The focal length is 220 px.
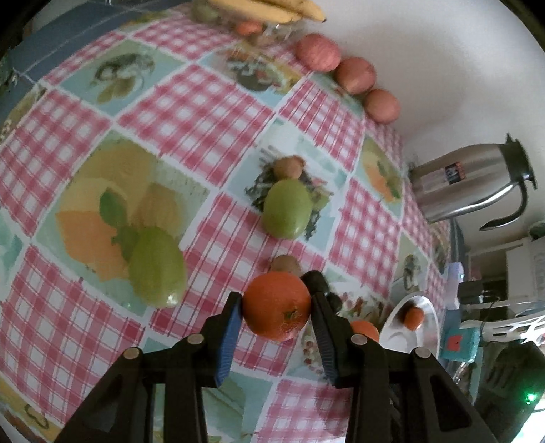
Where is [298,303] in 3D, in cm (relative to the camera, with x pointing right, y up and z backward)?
(1.3, -4.1, -10.3)

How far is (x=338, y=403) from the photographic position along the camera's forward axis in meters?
0.176

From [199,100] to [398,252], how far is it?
0.325 metres

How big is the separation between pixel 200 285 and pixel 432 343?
0.381 meters

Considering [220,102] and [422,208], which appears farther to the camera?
[422,208]

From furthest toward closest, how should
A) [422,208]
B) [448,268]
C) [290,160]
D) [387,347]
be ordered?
[448,268] → [422,208] → [387,347] → [290,160]

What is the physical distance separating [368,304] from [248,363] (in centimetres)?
15.8

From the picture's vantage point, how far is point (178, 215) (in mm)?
159

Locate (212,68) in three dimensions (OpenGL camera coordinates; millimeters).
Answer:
(-72, 187, -210)

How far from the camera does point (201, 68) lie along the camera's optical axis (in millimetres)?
203

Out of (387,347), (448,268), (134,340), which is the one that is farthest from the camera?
(448,268)

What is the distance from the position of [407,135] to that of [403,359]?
50.3cm

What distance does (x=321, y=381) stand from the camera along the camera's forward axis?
175 mm

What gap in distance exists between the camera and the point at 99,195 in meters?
0.131

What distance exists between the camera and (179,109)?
0.180m

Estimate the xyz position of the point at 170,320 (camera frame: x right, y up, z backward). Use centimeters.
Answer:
(-7.4, -7.0, -13.5)

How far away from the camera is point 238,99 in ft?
0.708

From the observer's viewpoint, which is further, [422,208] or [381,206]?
[422,208]

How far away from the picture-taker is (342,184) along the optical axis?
0.256 meters

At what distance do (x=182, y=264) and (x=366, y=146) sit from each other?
30.7 centimetres

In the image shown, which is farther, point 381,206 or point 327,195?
point 381,206

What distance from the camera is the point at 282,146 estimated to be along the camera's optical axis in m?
0.226

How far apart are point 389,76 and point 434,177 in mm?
219
